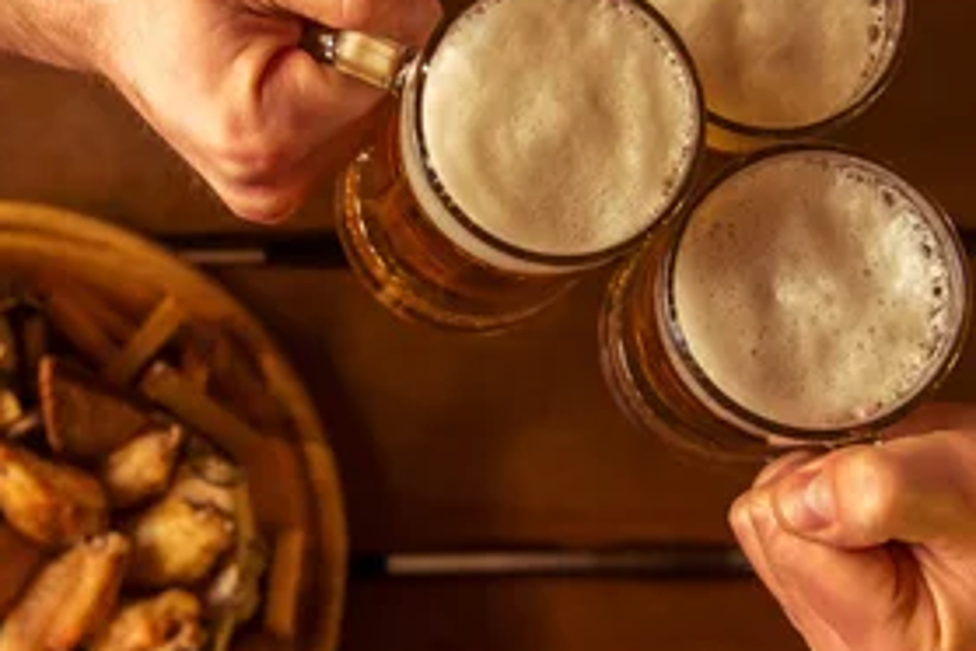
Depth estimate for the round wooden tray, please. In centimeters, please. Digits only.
87.4
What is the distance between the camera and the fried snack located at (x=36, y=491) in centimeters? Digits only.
79.8
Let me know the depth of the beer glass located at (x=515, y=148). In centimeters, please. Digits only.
70.2
